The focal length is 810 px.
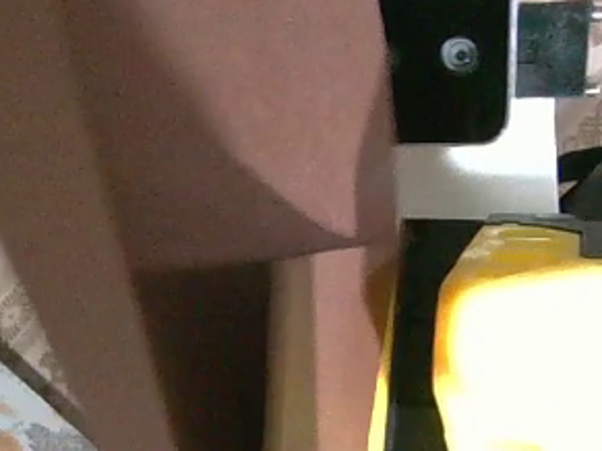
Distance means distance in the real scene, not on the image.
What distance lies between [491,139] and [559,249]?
0.064 meters

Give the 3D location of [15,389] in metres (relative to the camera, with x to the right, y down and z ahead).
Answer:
(-0.242, 0.139, 0.662)

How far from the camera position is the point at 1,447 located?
0.581m

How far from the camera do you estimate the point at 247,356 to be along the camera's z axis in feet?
0.280

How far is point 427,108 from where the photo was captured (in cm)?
20.0

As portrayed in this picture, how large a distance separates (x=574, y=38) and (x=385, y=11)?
1.72 inches

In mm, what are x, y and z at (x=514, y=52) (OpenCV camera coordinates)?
(49, -40, 193)

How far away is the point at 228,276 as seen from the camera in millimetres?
84

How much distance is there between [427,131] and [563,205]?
0.092 metres

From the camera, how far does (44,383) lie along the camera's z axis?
2.405 ft

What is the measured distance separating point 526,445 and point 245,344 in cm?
6.6

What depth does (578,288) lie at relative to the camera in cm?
12.3

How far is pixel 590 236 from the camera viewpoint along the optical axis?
0.501ft

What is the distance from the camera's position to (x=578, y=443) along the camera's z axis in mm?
128

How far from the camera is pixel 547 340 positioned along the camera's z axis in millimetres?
122

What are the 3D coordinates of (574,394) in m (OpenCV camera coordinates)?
(0.042, 0.026, 0.124)
